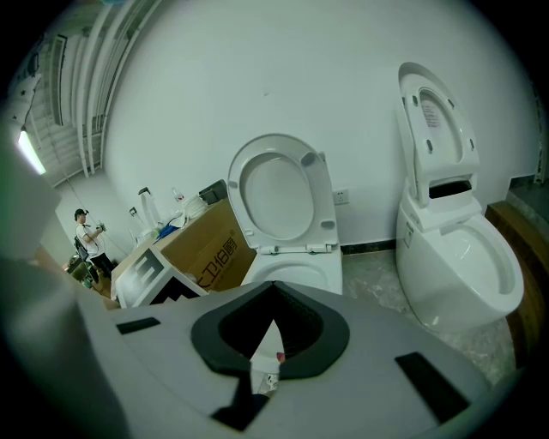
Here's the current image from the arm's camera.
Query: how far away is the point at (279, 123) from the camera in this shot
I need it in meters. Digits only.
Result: 0.535
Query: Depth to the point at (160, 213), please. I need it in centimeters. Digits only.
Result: 112.2
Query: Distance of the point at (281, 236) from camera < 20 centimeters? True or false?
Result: False.
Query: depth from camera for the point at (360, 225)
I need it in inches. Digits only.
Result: 27.3
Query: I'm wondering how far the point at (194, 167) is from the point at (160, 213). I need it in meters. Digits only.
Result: 0.793
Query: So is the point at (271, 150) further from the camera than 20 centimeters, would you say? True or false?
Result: True.
